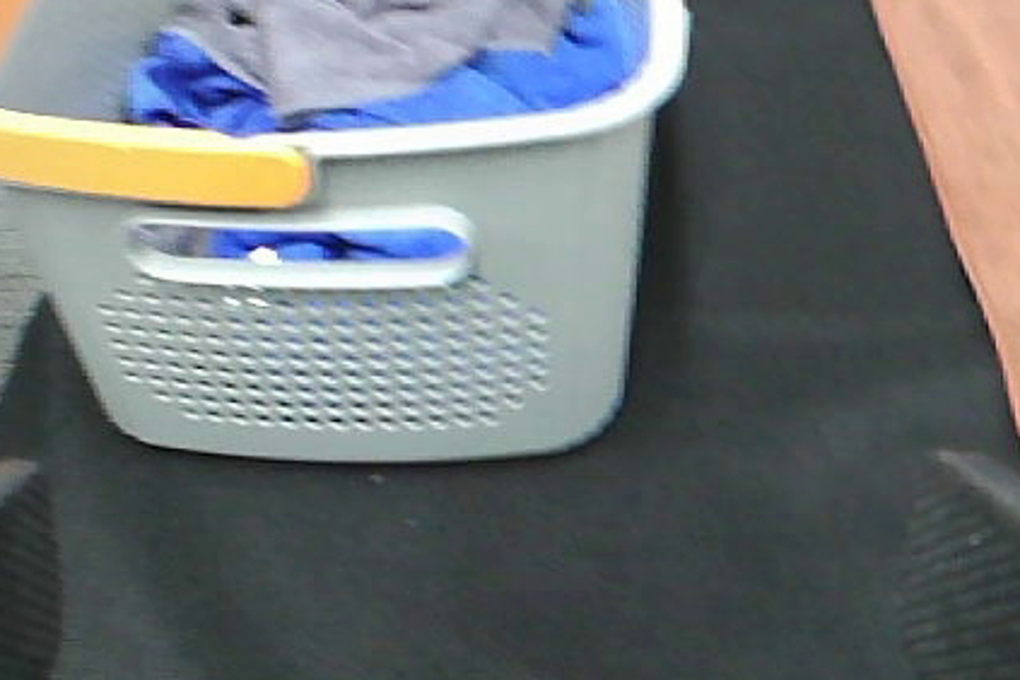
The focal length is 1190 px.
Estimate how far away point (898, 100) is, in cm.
67.9
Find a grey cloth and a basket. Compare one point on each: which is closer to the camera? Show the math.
Grey cloth: at (350, 10), depth ~ 67.8 cm
Basket: at (483, 348), depth ~ 45.0 cm
Comparison: 45.0 < 67.8
Closer to the camera: basket
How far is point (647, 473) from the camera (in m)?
0.501
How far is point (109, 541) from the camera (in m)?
0.492
